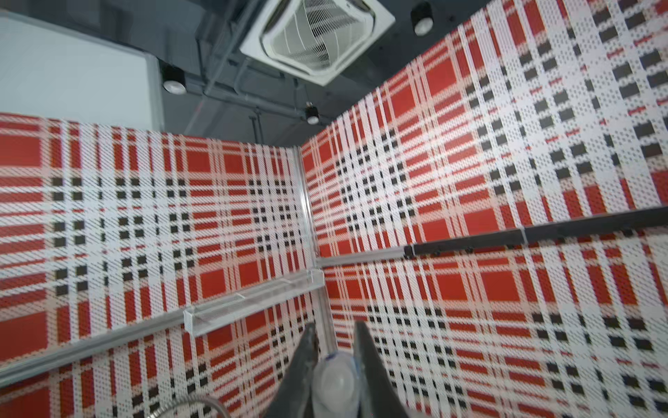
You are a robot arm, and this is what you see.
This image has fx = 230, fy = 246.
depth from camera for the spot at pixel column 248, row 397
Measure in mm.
Around 722 mm.
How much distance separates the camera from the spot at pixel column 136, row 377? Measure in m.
Estimated at 0.564 m.
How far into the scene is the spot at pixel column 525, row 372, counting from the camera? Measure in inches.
About 21.2 in.
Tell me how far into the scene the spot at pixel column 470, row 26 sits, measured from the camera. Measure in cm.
Approximately 54.6 cm.
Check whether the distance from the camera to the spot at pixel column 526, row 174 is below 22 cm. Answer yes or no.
No.
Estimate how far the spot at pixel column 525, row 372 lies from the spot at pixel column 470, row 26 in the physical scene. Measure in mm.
About 759 mm apart.
